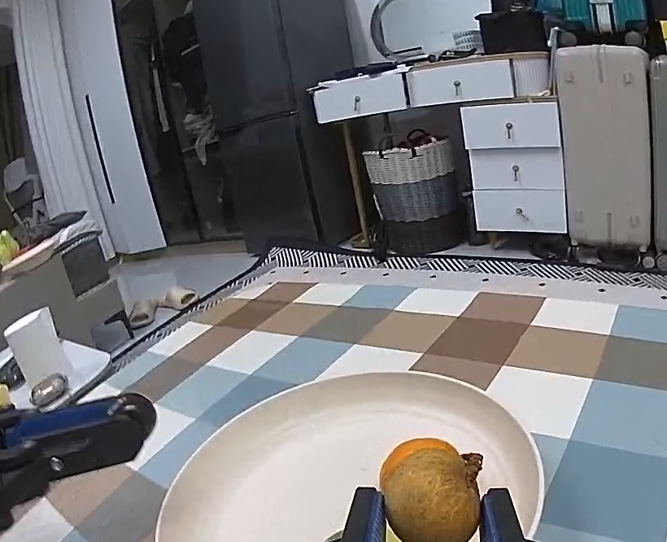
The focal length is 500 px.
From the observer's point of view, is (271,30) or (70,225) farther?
(271,30)

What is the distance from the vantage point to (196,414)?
14.71 inches

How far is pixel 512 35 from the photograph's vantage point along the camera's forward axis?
153.6 centimetres

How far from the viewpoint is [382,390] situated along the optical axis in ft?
1.004

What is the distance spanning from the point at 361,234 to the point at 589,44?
1332mm

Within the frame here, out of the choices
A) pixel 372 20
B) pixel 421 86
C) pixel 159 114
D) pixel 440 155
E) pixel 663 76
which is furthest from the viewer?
pixel 159 114

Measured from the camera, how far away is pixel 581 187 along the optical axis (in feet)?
5.002

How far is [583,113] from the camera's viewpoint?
56.19 inches

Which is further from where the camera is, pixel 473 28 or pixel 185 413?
pixel 473 28

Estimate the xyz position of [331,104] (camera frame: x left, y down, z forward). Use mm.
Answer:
(30, -682, 1967)

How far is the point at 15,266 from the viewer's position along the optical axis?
1.225 m

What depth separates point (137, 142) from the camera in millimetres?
2918

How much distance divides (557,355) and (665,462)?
13.0 cm

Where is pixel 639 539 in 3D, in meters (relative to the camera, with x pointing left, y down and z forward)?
(-0.136, 0.117, 0.169)

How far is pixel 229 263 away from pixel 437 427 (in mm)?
2438

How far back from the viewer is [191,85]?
98.51 inches

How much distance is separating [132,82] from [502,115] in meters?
2.223

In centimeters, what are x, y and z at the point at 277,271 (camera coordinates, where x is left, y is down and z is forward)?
(24.3, -0.3, 218.0)

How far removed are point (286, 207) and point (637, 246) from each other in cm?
150.3

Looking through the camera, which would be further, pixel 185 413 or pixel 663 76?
pixel 663 76

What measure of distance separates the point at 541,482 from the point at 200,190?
9.166ft

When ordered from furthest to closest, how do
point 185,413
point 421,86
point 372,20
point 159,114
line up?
point 159,114
point 372,20
point 421,86
point 185,413

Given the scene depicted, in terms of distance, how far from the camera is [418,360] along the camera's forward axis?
1.209 feet
